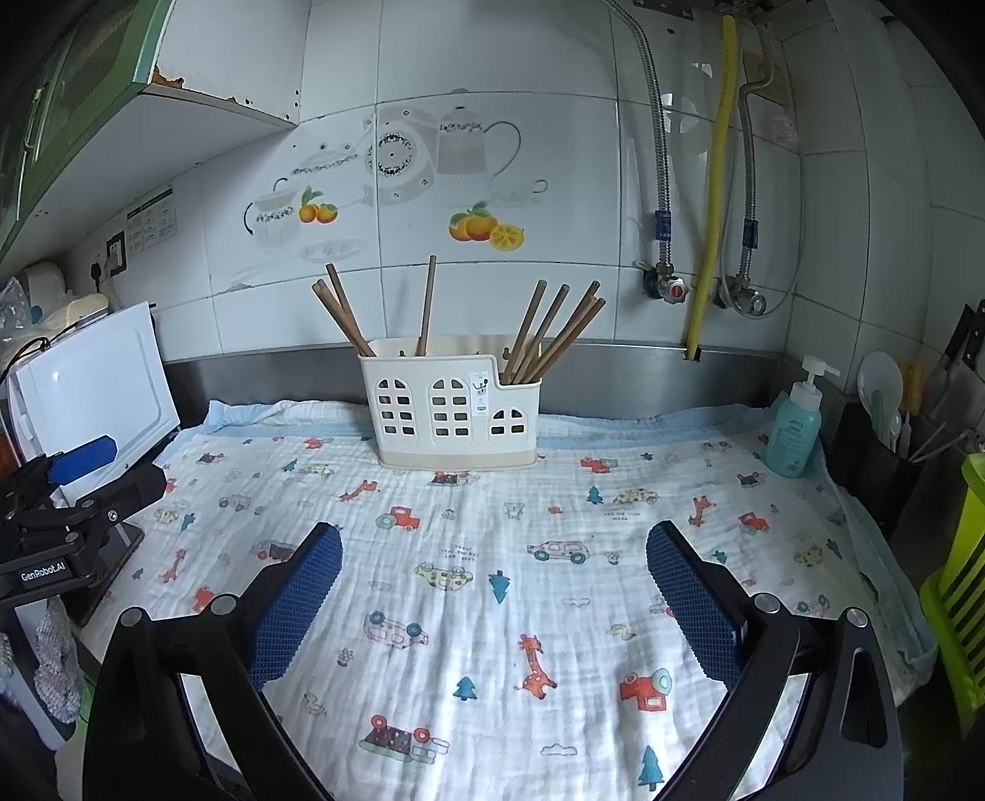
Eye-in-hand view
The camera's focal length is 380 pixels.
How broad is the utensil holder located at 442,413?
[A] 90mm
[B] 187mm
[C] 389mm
[B]
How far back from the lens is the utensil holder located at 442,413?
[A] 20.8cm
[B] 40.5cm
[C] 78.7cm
[B]
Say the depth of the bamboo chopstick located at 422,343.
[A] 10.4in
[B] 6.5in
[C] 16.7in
[C]
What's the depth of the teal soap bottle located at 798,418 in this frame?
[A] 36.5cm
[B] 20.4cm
[A]
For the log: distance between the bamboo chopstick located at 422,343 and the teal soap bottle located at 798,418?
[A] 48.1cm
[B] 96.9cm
[A]
